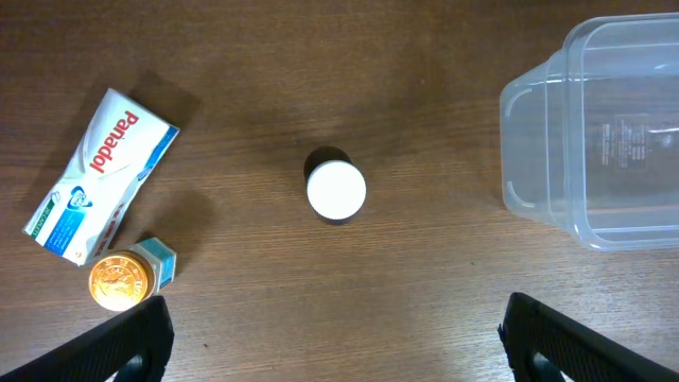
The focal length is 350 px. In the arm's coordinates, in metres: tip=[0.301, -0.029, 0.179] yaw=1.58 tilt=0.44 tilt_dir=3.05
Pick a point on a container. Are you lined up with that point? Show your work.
Container: at (559, 128)
Where the gripper would land: (328, 228)
Offset right in the picture ≈ 0.136 m
Offset up in the picture ≈ 0.071 m
Picture right, in the arm's axes = (cos(yaw), sin(yaw)) = (cos(1.58), sin(1.58)) = (-0.009, 1.000)
Picture up, in the arm's axes = (-sin(yaw), cos(yaw)) = (-1.000, -0.009)
Move = offset right × picture right + offset up × picture up = 0.136 × (-0.009, 1.000) + 0.071 × (-1.000, -0.009) = (-0.072, 0.135) m
Goal = tip + move = (0.301, -0.029) + (-0.072, 0.135) = (0.229, 0.106) m
Length of the move = √((-0.072)² + 0.135²) = 0.153 m
Lined up (within 0.02 m)? 0.153 ≥ 0.02, so no
